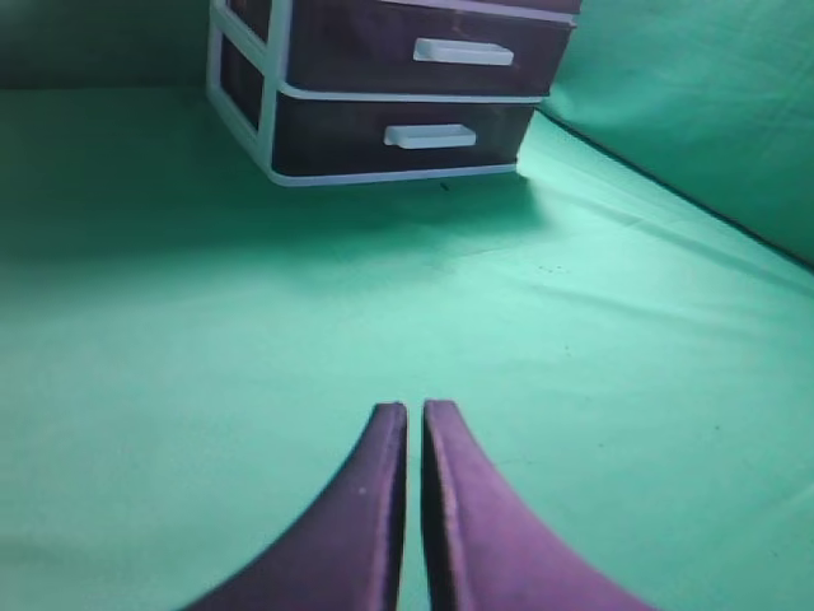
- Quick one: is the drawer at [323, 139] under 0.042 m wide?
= no
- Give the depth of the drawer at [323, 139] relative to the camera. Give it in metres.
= 0.628
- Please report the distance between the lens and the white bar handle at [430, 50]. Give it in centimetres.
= 59.7
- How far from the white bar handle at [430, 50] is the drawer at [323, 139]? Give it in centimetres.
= 13.5
